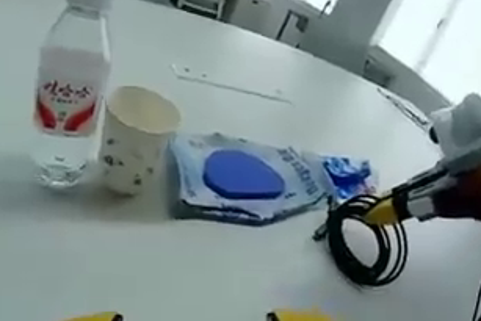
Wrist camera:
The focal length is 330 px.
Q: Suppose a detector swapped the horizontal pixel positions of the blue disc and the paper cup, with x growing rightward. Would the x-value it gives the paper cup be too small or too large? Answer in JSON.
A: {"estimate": "too large"}
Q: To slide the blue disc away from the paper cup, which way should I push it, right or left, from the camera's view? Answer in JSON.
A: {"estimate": "right"}
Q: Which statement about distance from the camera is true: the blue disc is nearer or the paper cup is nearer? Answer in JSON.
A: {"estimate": "the paper cup is nearer"}
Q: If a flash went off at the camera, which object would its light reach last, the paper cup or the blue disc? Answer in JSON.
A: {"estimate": "the blue disc"}
